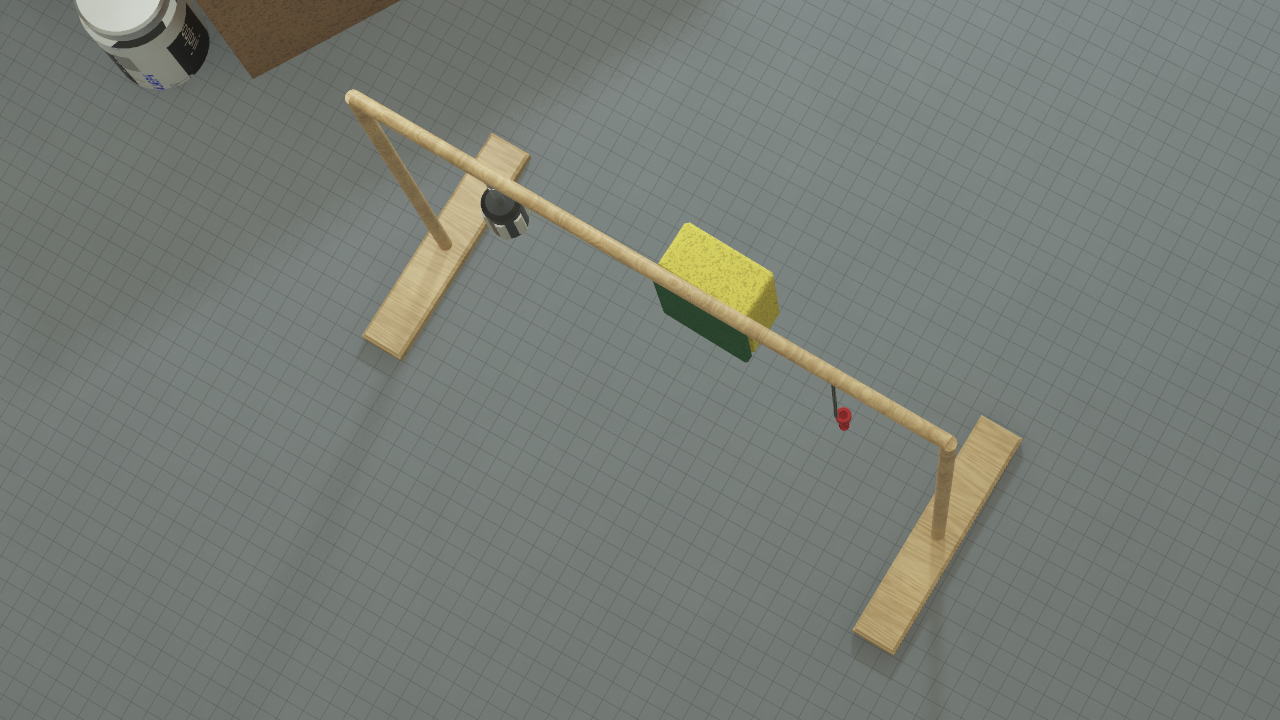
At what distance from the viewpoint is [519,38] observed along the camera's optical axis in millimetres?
1826

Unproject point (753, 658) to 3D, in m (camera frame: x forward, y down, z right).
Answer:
(1.725, 0.189, 0.072)

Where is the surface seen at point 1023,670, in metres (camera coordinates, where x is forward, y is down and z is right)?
(1.708, 0.194, 0.240)

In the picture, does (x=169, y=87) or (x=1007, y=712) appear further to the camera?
(x=169, y=87)

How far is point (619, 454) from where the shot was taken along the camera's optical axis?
5.775ft

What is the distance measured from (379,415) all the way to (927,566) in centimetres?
36.8

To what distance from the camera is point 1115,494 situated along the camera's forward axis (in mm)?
1726

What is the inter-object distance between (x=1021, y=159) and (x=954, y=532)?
0.251 m

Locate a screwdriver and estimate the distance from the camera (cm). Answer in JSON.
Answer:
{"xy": [504, 214], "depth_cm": 152.5}

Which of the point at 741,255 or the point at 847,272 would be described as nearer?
the point at 741,255

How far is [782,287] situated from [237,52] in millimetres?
388

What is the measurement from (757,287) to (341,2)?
0.475 metres

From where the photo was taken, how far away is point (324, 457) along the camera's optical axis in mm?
1777

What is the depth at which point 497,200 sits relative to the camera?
4.974 ft

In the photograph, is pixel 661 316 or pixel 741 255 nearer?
pixel 741 255

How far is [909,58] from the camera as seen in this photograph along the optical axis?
1799 millimetres

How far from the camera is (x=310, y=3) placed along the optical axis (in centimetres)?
177.2

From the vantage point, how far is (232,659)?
175.5 cm
